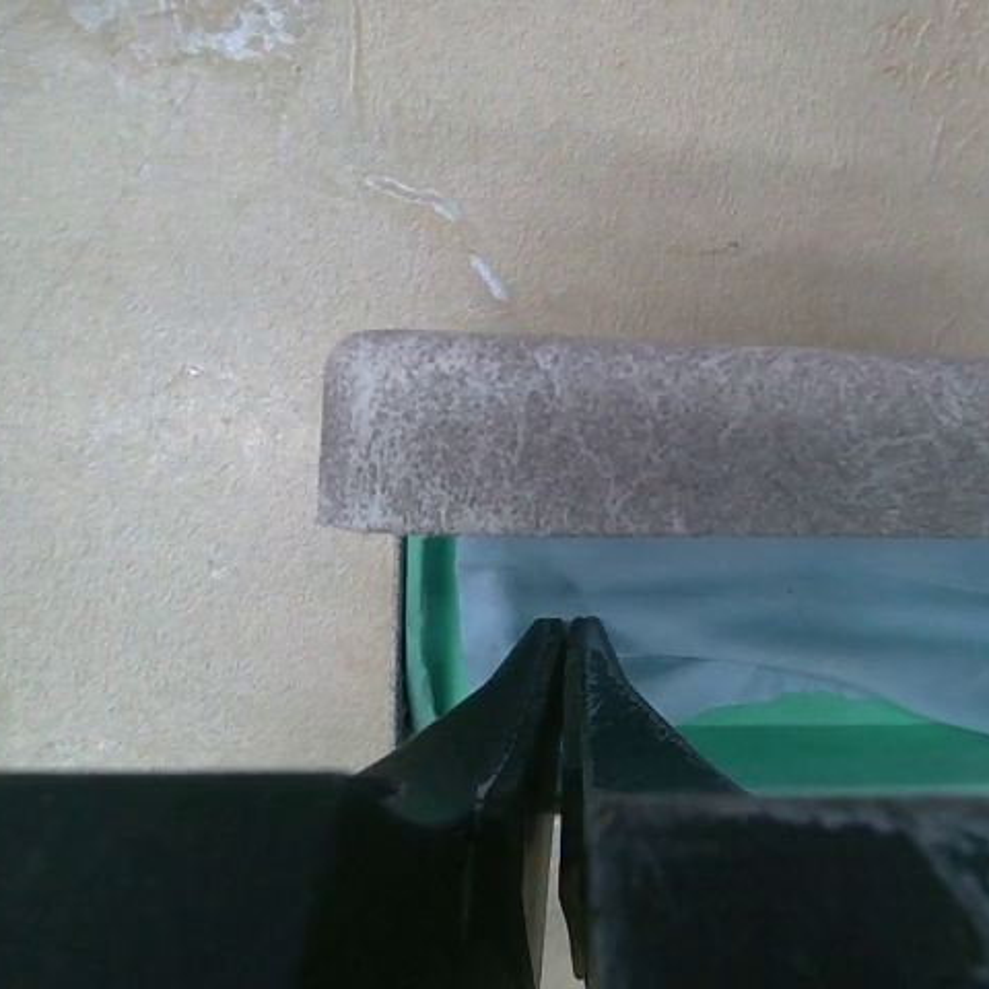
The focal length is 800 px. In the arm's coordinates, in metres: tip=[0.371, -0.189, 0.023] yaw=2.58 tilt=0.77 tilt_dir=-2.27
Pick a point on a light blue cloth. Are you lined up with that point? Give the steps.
Light blue cloth: pixel (913, 623)
Going straight down, the gripper lands at: (562, 627)
Gap right in the image: about 0.069 m
Gap up in the image: about 0.000 m
Image right, in the arm's axes = (cos(yaw), sin(yaw)) = (cos(2.58), sin(2.58)) = (-0.846, 0.533)
Image up, in the arm's axes = (-sin(yaw), cos(yaw)) = (-0.533, -0.846)
Move = gap right * image right + gap up * image up = 0.069 * (-0.846, 0.533) + 0.000 * (-0.533, -0.846) = (-0.058, 0.037) m
Goal = tip + move = (0.371, -0.189) + (-0.058, 0.037) = (0.313, -0.152) m
Length of the move = sqrt((-0.058)^2 + 0.037^2) = 0.069 m
Lined up (within 0.02 m)? 0.069 >= 0.02, so no
